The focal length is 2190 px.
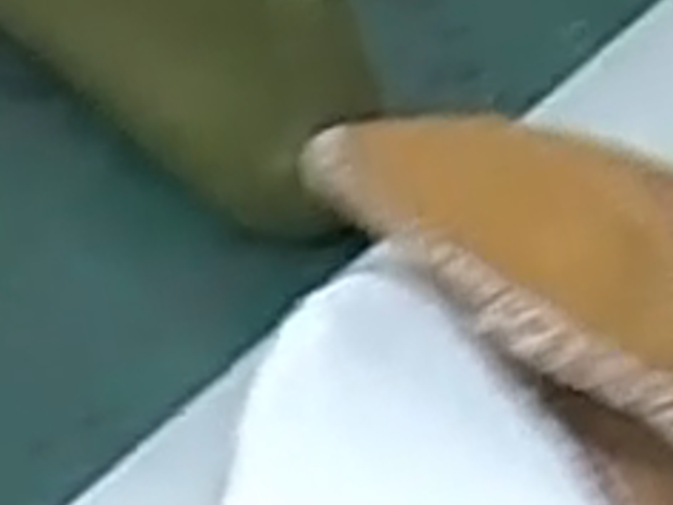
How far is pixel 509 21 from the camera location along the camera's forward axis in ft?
1.928

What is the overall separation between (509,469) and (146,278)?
157mm

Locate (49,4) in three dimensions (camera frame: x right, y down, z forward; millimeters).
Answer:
(-70, -60, 530)

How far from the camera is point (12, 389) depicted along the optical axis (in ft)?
1.711

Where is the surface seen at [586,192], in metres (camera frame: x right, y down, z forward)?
(0.042, -0.010, 0.375)

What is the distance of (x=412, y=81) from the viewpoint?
0.581 m

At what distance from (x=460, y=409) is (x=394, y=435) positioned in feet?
0.045

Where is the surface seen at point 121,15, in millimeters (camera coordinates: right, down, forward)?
(-50, -55, 505)

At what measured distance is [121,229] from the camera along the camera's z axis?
0.540 meters

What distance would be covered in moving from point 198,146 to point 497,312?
15.6 cm

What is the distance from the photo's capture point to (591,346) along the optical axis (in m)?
0.367

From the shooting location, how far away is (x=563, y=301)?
370 millimetres

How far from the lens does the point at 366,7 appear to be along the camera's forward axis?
1.952 ft

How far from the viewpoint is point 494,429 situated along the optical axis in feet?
1.330

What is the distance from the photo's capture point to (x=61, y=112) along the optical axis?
56.3 cm
